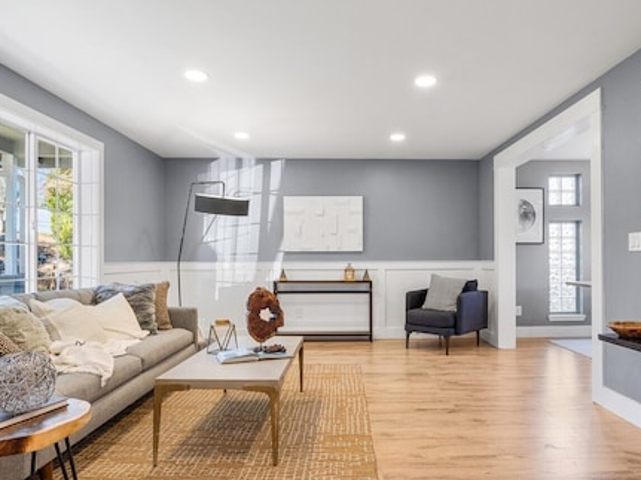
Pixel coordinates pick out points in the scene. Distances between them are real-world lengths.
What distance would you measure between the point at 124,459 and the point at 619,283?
10.6 ft

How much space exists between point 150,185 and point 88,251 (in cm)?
151

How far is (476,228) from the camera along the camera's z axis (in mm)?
5805

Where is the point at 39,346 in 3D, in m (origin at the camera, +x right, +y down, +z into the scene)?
(-1.51, 0.58, 2.47)

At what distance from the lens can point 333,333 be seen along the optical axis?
5.66 meters

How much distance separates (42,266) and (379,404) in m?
3.00

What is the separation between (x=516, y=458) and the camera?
2229mm

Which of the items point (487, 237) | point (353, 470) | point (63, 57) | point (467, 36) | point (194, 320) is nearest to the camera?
point (353, 470)

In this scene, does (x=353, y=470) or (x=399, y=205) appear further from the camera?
(x=399, y=205)

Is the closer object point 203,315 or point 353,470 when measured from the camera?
point 353,470

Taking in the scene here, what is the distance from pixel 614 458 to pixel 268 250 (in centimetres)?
444

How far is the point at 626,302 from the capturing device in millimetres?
2761

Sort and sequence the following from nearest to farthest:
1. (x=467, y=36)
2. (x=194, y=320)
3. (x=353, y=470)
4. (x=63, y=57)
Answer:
(x=353, y=470), (x=467, y=36), (x=63, y=57), (x=194, y=320)

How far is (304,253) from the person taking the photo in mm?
5840

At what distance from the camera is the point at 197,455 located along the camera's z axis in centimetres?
239

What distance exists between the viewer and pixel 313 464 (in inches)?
87.6

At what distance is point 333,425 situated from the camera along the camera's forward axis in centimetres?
272

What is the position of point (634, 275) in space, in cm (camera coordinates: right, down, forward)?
(206, 23, 270)

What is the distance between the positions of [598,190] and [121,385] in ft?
11.4

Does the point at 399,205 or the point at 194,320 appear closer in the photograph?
the point at 194,320

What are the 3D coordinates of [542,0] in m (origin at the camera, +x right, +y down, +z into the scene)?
(1.14, -1.23, 2.20)

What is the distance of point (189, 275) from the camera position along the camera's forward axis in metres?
5.95

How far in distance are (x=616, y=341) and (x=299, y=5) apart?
250 centimetres
